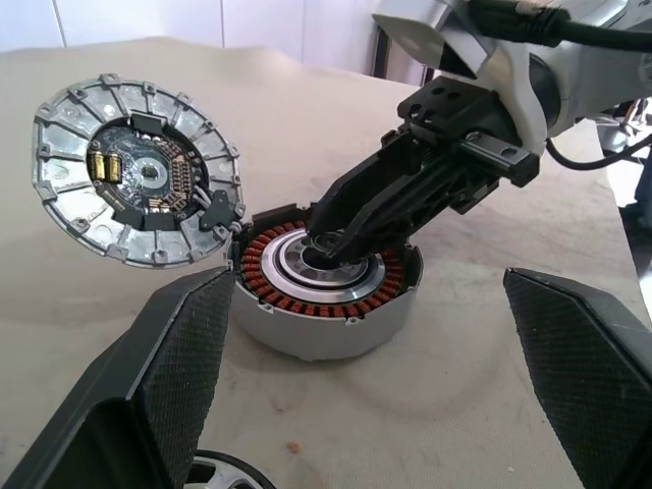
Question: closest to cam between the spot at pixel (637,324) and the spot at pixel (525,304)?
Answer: The spot at pixel (637,324).

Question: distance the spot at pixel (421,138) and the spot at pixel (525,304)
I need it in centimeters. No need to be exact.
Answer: Roughly 11 cm.

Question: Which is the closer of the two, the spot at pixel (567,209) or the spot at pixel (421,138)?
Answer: The spot at pixel (421,138).

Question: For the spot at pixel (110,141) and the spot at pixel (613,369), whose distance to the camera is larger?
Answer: The spot at pixel (110,141).

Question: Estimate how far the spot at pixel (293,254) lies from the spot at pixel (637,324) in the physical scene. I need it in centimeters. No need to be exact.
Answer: Roughly 13 cm.

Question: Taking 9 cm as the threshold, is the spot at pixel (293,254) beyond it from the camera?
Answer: Yes.

